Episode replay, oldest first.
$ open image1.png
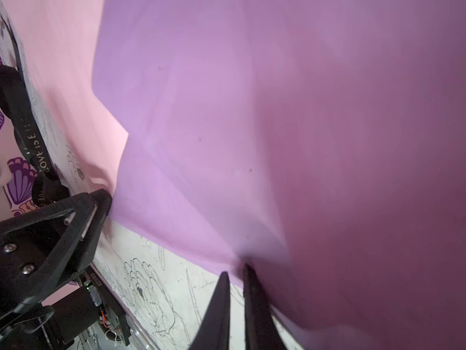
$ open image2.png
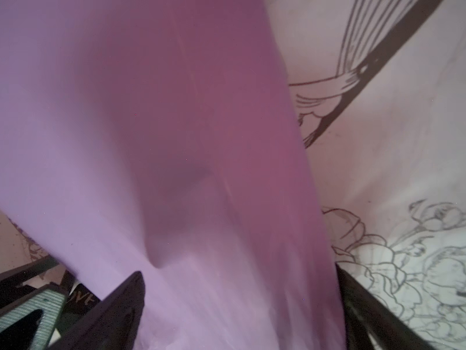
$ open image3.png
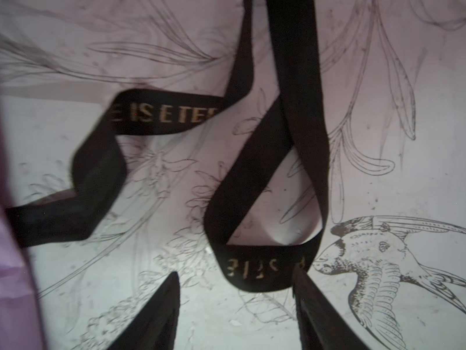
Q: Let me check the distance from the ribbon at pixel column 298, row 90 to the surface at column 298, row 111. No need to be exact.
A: 1 cm
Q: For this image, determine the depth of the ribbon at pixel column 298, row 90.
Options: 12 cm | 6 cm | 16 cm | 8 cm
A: 12 cm
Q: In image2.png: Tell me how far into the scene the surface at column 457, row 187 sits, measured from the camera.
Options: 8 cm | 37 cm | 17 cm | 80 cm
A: 8 cm
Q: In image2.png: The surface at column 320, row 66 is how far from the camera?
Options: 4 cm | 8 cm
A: 8 cm
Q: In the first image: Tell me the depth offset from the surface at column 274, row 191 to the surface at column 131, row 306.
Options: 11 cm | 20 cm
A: 20 cm
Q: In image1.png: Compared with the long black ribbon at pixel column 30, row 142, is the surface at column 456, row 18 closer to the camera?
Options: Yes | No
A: Yes
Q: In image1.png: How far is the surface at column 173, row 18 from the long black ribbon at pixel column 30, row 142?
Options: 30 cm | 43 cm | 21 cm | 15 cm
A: 43 cm
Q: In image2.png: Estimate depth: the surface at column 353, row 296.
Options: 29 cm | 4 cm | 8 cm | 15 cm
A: 8 cm
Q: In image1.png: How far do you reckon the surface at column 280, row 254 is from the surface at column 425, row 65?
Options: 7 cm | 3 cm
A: 7 cm
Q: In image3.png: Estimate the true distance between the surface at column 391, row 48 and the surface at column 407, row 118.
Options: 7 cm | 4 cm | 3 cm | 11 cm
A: 4 cm
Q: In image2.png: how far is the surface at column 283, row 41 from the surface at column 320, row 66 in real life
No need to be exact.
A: 2 cm
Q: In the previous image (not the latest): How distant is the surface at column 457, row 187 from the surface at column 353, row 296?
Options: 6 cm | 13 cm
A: 6 cm
